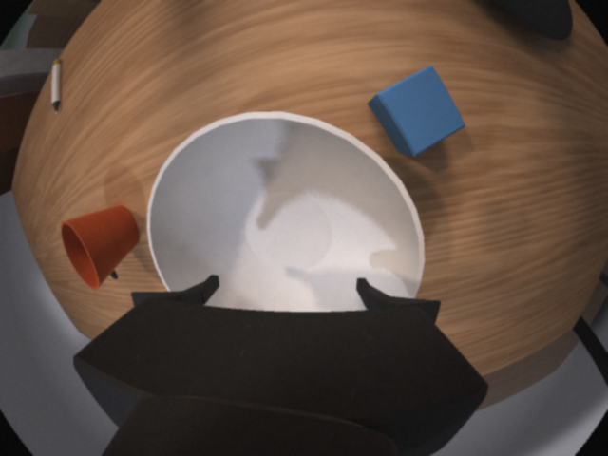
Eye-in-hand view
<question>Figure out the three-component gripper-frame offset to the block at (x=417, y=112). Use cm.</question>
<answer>8 centimetres right, then 11 centimetres up, then 3 centimetres back</answer>
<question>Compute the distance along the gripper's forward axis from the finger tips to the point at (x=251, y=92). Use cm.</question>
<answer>2 centimetres</answer>
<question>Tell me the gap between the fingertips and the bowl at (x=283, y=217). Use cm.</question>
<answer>6 centimetres</answer>
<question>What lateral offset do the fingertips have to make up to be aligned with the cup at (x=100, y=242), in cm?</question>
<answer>19 centimetres left</answer>
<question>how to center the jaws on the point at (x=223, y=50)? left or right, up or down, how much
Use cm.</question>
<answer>5 centimetres left, then 18 centimetres up</answer>
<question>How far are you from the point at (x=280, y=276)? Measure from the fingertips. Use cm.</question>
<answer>6 centimetres</answer>
